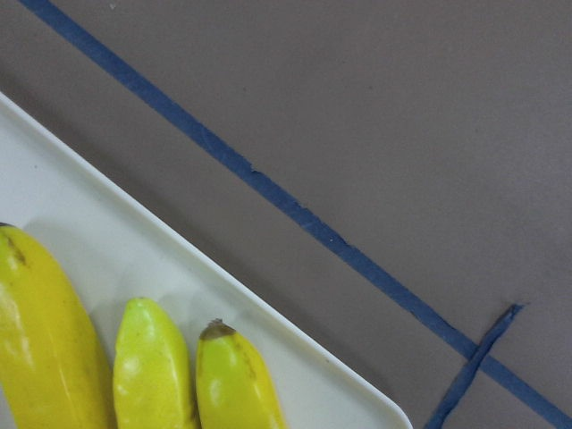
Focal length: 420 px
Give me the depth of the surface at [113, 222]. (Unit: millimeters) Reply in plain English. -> From the viewpoint of this photo, the surface at [113, 222] is 206 millimeters away.
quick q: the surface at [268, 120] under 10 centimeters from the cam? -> Nope.
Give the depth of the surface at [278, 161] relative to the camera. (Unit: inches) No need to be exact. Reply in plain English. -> In this image, the depth of the surface at [278, 161] is roughly 9 inches.
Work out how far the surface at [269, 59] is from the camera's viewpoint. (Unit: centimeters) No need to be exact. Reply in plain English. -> Seen from the camera, the surface at [269, 59] lies at a depth of 23 centimeters.
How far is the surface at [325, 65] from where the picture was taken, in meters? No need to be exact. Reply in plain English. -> The camera sees the surface at [325, 65] at a depth of 0.23 meters.
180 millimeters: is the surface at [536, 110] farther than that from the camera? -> Yep.
